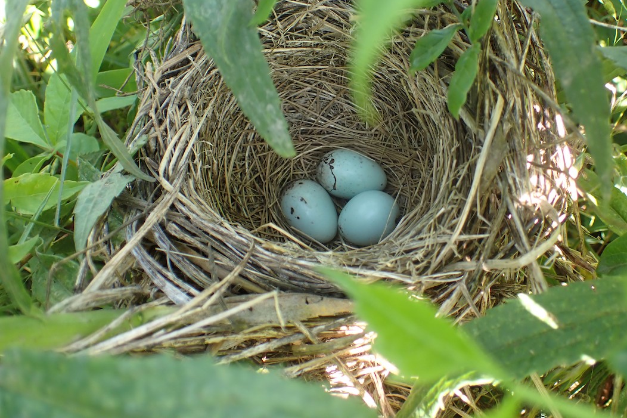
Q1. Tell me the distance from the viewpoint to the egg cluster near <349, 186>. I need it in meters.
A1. About 0.256 meters

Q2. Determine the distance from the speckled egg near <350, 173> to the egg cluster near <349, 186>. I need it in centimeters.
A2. About 0.5 centimeters

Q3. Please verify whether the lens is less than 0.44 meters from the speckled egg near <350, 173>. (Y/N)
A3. Y

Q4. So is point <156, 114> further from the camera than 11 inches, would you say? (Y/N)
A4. N

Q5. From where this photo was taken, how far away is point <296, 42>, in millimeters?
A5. About 228 millimeters

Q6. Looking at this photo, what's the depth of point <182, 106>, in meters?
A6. About 0.208 meters

